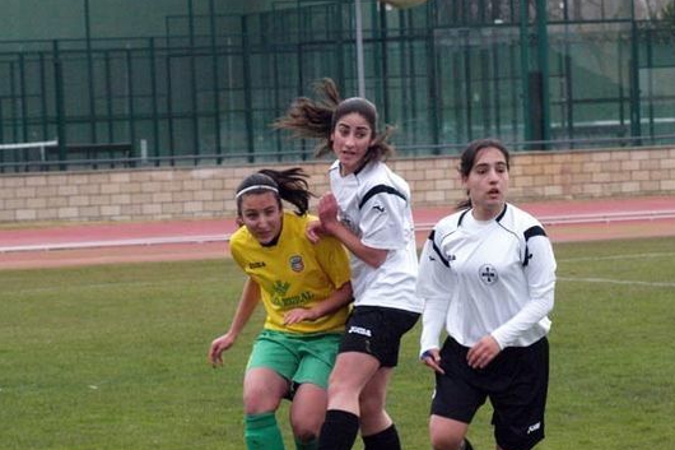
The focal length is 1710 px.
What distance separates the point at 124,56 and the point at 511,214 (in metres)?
31.5

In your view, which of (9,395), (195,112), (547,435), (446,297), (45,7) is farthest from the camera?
(45,7)

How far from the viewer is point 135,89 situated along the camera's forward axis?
123 feet

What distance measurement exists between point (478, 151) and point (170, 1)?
129ft

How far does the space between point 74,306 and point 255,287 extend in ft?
32.7

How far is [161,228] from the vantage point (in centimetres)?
3111

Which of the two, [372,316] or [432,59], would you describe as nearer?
[372,316]

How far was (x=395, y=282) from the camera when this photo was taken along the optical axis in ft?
23.3

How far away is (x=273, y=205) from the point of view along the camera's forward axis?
7.09 m

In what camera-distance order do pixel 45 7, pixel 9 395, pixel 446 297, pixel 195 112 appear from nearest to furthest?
pixel 446 297
pixel 9 395
pixel 195 112
pixel 45 7

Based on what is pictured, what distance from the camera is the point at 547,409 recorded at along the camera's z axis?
9950mm

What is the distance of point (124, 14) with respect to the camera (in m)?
45.1

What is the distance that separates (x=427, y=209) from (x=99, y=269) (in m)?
12.0

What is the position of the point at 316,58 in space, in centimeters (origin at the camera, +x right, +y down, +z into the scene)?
(-46, -364, 3730)

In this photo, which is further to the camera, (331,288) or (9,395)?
(9,395)

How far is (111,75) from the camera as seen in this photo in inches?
1466

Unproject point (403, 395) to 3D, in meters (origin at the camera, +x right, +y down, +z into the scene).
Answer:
(0.41, 1.07, 10.73)

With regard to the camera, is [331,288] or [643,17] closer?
[331,288]

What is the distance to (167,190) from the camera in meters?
33.2

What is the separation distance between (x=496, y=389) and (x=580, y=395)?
153 inches

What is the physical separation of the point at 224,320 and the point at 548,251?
351 inches

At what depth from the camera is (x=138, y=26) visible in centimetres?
4501

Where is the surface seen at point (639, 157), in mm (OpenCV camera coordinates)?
(6206, -1385, 34970)
